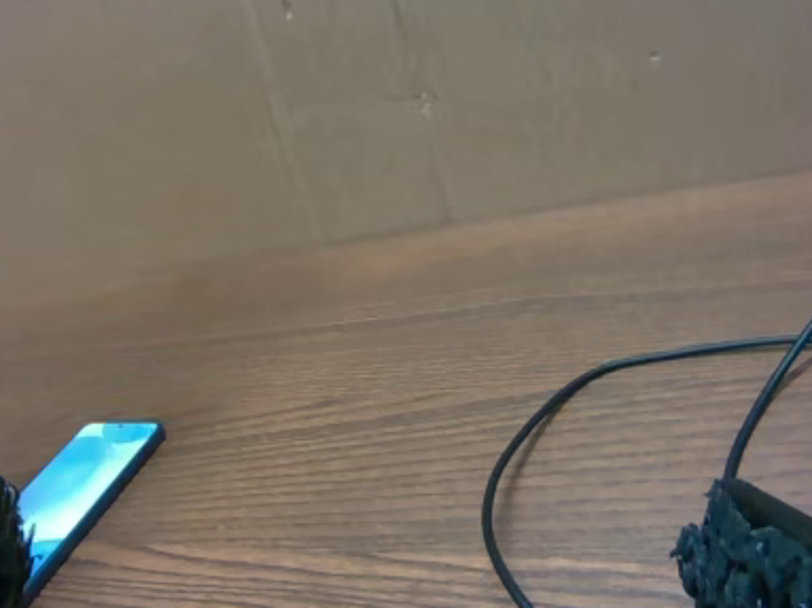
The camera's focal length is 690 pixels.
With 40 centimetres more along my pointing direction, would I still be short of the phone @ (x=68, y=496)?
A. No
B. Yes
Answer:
A
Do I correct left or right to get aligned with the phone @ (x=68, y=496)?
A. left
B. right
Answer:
A
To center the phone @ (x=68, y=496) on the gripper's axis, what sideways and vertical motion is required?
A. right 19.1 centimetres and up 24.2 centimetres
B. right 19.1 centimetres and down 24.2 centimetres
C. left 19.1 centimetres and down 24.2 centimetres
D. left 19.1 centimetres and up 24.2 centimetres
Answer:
C
